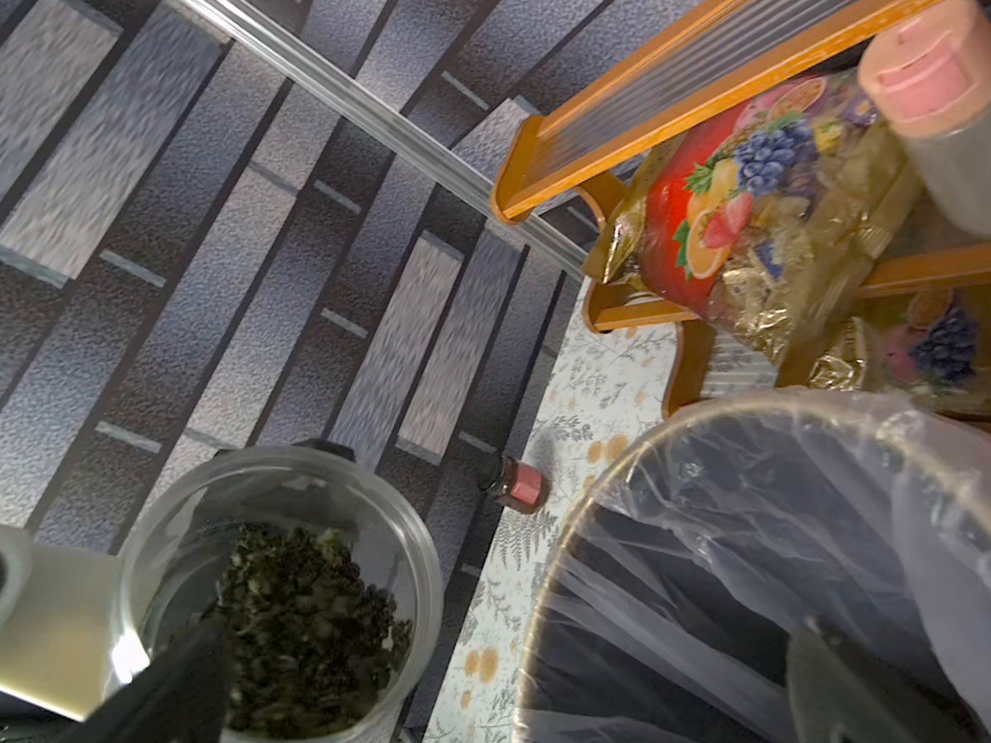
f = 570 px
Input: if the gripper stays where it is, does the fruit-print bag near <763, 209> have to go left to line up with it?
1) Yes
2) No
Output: 1)
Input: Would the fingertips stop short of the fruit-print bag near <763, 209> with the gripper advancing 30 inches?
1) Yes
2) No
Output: 2)
